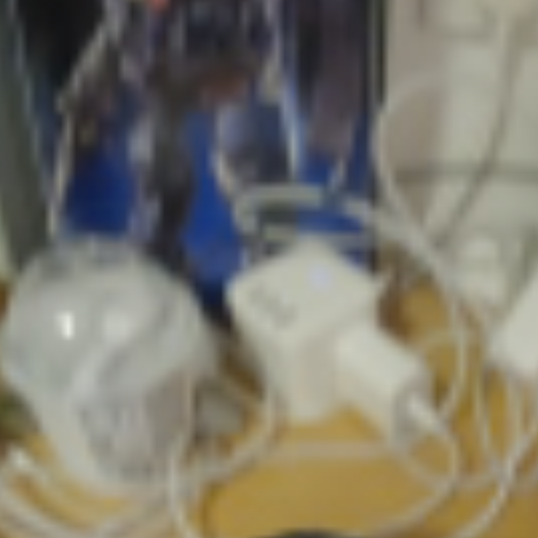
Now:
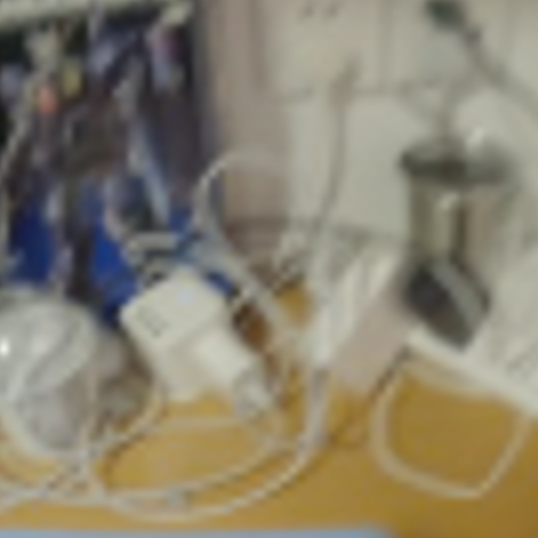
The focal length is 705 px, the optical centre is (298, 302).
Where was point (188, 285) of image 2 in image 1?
[321, 261]
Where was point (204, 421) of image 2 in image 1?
[341, 449]
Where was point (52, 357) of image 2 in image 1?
[137, 345]
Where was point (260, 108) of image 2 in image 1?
[417, 47]
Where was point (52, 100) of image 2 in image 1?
out of view
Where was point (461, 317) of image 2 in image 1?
out of view
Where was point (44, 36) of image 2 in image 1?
out of view
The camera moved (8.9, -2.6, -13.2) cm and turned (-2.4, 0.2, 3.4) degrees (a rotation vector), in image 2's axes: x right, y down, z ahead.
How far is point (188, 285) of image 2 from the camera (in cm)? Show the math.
Same point in image 1: (321, 261)
Lens distortion: small
With the camera's turn undone = (321, 261) rotated by (2.4, -0.2, -3.4) degrees = (315, 230)
Shift in x = 315 - 188 = 127 px
Pixels from centre = 315 - 298 = 17 px
Depth = (focal length × move right - pixels from centre × move ahead) / shift = (705 × 8.9 - 17 × (-13.2)) / 127 = (6274.5 - (-224.4)) / 127 = 6498.9 / 127 = 51.2 cm
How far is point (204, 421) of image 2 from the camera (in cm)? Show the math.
Same point in image 1: (341, 449)
Lens distortion: small
With the camera's turn undone = (341, 449) rotated by (2.4, -0.2, -3.4) degrees = (346, 416)
Shift in x = 346 - 204 = 142 px
Pixels from centre = 346 - 298 = 48 px
Depth = (focal length × move right - pixels from centre × move ahead) / shift = (705 × 8.9 - 48 × (-13.2)) / 142 = (6274.5 - (-633.6)) / 142 = 6908.1 / 142 = 48.6 cm
